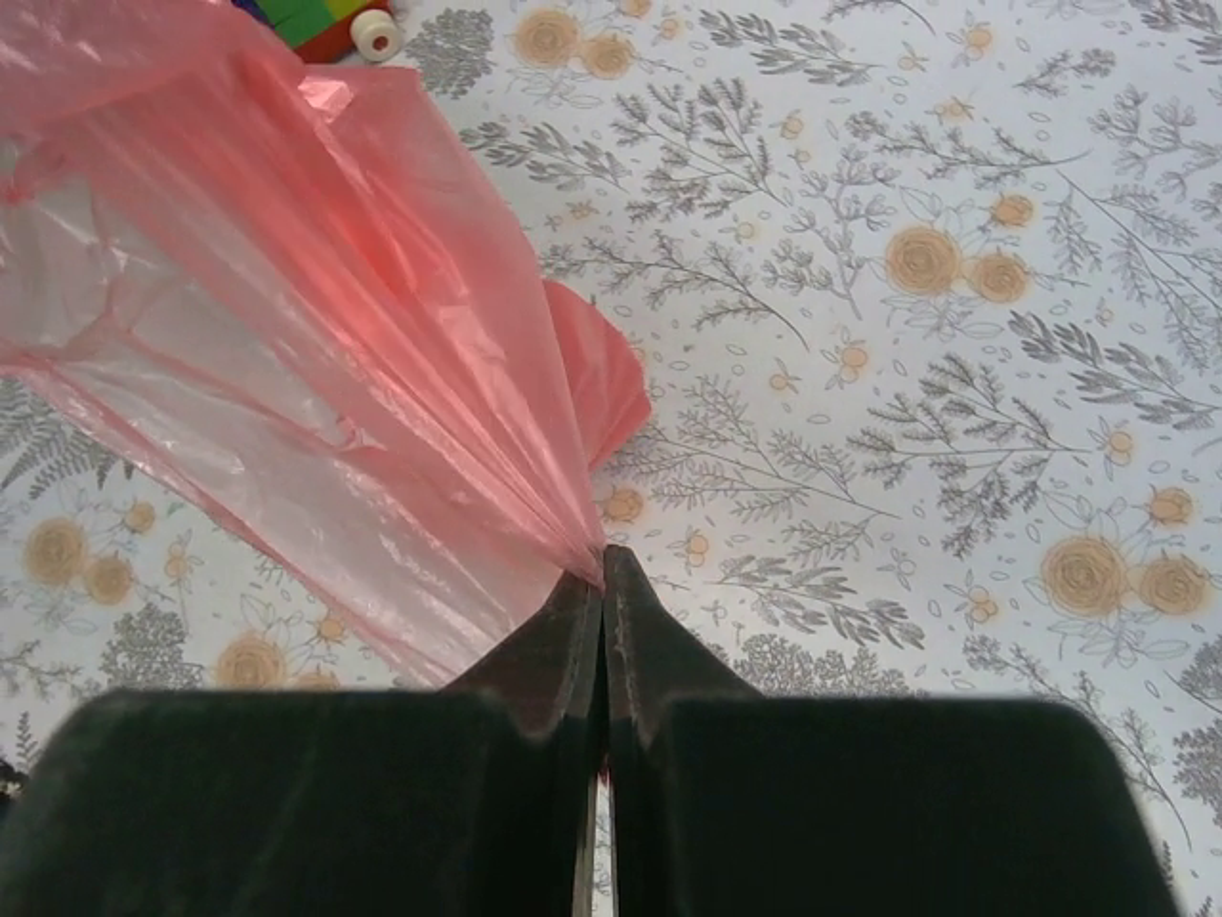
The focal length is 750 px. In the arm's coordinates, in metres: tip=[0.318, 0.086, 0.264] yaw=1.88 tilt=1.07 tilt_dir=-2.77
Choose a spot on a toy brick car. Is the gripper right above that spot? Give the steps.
Toy brick car: at (319, 29)
Spot straight below the gripper: (667, 596)
Error right in the picture ~ -0.200 m
Error up in the picture ~ 0.331 m
Picture right, in the arm's axes = (cos(yaw), sin(yaw)) = (cos(1.88), sin(1.88)) = (-0.304, 0.953)
Picture up, in the arm's axes = (-sin(yaw), cos(yaw)) = (-0.953, -0.304)
Move = error right * picture right + error up * picture up = -0.200 * (-0.304, 0.953) + 0.331 * (-0.953, -0.304) = (-0.255, -0.291) m
New position = tip + move = (0.318, 0.086) + (-0.255, -0.291) = (0.063, -0.205) m
Distance to move = sqrt((-0.255)**2 + (-0.291)**2) = 0.387 m
Lined up (within 0.02 m)? 0.387 >= 0.02, so no
